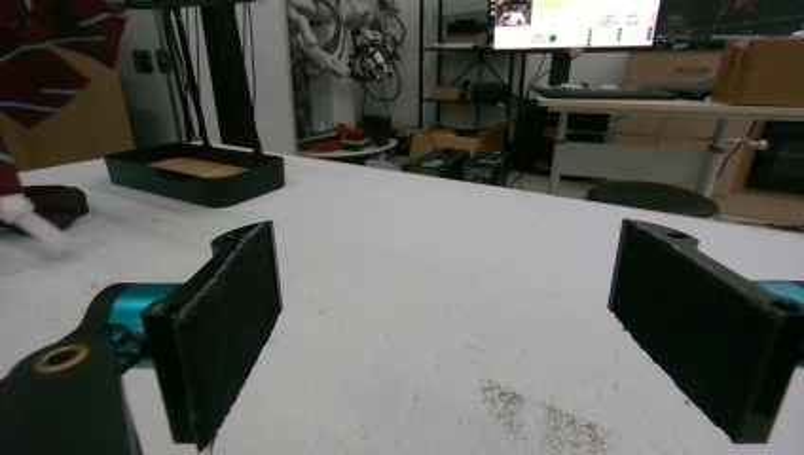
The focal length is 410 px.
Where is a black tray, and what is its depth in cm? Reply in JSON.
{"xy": [222, 192], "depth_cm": 38.8}
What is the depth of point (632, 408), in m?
0.168
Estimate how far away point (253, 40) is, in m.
1.811
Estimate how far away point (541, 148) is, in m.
2.694
